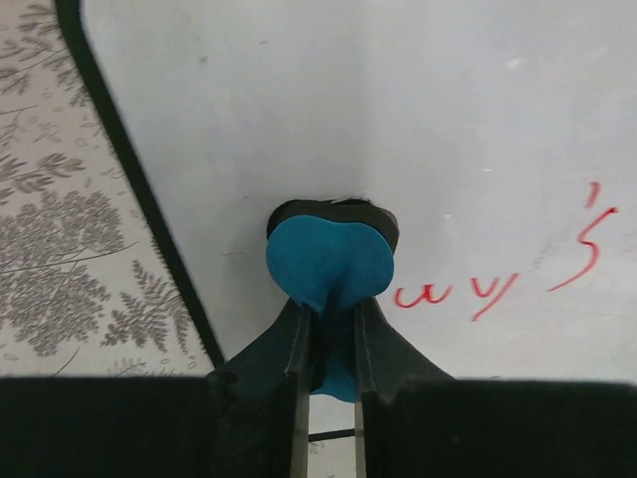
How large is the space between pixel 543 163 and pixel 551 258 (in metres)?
0.043

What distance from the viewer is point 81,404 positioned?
3.4 cm

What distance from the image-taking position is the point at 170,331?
0.261 m

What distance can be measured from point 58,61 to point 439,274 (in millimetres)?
323

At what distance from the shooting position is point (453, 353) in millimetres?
187

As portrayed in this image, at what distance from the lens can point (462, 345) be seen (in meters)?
0.184

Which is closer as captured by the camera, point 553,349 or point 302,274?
point 302,274

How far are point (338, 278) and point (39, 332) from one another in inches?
9.35

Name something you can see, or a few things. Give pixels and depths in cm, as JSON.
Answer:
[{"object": "blue eraser", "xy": [327, 261], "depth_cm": 11.3}]

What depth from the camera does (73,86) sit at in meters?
0.316

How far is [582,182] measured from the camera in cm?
13.5

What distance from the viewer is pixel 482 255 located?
0.494 ft

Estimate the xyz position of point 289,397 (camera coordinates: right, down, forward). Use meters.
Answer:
(-0.005, 0.026, 0.070)

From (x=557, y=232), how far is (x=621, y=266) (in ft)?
0.128

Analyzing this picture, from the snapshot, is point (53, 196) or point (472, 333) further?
point (53, 196)

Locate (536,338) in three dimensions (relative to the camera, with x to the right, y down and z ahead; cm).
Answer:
(9.7, 4.4, 18.4)

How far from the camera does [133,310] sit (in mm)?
266
